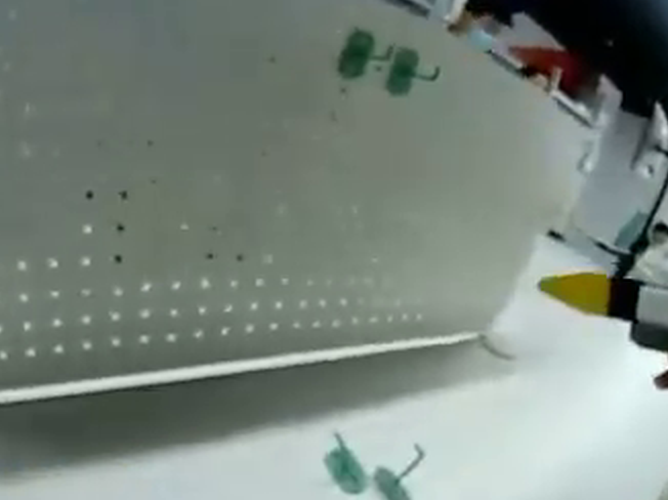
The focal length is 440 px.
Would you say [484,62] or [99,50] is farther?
[484,62]

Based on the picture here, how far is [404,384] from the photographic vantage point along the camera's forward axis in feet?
1.57

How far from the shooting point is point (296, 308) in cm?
42.8

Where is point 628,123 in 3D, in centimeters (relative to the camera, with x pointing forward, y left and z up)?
(427.1, -342.0, 175.4)

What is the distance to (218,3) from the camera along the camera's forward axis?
0.26 metres

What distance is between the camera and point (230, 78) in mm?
295

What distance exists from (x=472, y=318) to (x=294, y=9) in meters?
0.49

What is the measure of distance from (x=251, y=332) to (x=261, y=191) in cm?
14.2

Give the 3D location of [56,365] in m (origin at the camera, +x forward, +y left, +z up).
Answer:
(0.308, 0.238, -0.082)

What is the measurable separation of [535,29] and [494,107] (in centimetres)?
416.2

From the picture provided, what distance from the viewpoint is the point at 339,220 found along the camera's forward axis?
40.7cm

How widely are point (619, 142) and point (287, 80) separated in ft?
17.79

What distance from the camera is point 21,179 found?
0.24 meters

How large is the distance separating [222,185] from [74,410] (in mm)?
226

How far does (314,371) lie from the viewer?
1.497 ft

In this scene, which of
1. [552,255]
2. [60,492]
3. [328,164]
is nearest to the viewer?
[60,492]

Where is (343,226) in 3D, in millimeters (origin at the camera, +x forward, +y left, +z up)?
(413, -8, 22)

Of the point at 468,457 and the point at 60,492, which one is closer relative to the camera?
the point at 60,492

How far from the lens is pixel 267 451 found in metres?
0.33

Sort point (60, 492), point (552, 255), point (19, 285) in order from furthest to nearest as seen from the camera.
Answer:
point (552, 255)
point (19, 285)
point (60, 492)

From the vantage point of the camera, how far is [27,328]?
0.925 feet

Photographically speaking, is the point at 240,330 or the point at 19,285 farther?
the point at 240,330

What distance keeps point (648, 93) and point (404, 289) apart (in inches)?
201.86
